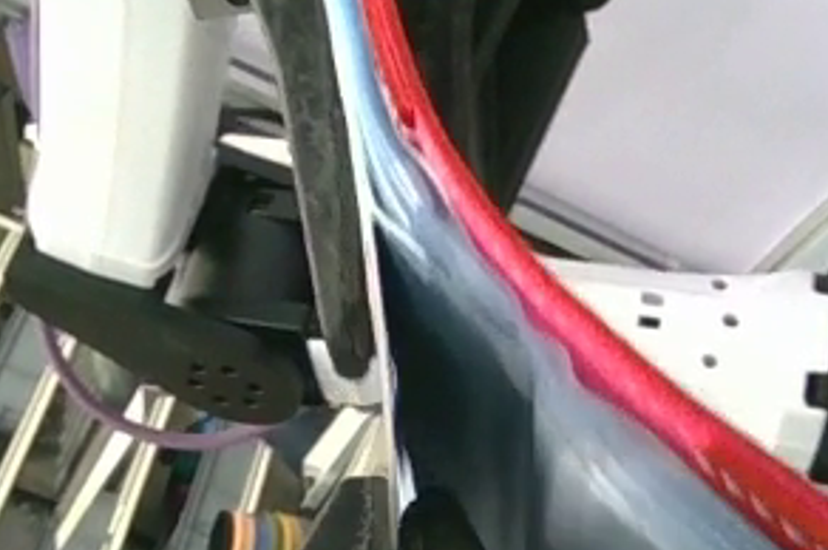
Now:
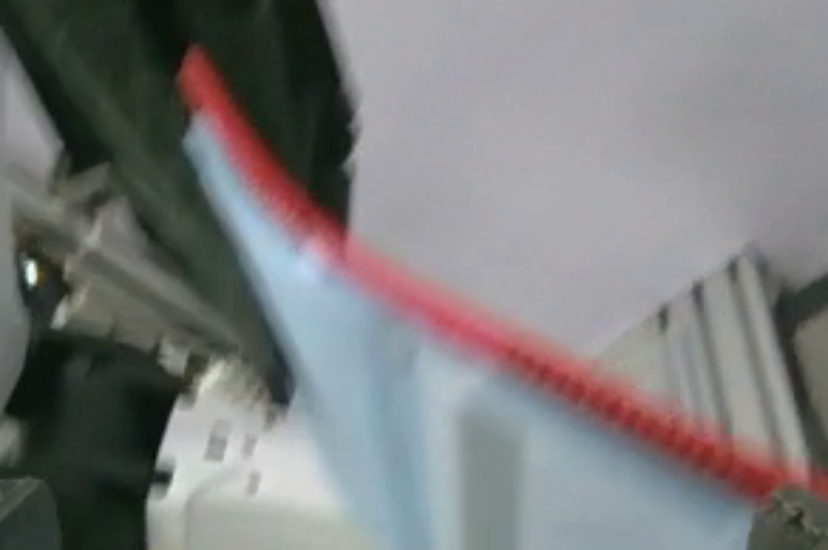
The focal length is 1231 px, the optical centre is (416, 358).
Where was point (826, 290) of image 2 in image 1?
out of view
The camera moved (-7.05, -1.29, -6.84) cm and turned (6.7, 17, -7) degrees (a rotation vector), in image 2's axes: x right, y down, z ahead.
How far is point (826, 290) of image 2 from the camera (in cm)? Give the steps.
Same point in image 1: out of view, so can't triangulate
Estimated depth: about 76.7 cm
